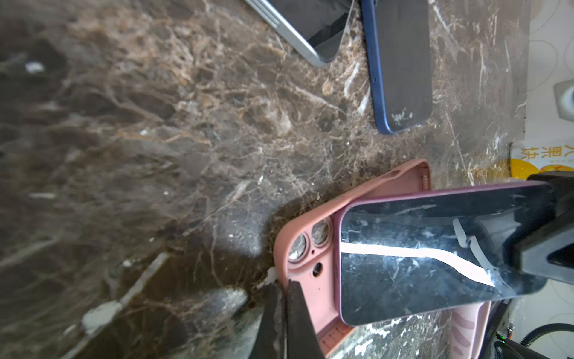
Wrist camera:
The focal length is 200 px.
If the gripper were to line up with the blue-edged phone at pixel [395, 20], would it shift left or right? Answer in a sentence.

Horizontally, the blue-edged phone at pixel [395, 20] is offset from the gripper to the right.

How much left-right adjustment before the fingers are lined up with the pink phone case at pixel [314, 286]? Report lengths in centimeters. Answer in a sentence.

The left/right gap between the gripper fingers and the pink phone case at pixel [314, 286] measures 1.7 centimetres right.

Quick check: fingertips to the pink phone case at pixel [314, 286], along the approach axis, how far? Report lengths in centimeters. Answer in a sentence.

Measured along the approach axis, the fingertips are short of the pink phone case at pixel [314, 286] by 1.2 centimetres.

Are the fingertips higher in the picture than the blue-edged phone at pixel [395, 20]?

No.

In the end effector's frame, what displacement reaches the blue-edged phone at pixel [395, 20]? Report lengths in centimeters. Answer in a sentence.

In the end effector's own frame, reaching the blue-edged phone at pixel [395, 20] takes a move of 7.4 centimetres right, 11.6 centimetres up and 9.8 centimetres forward.

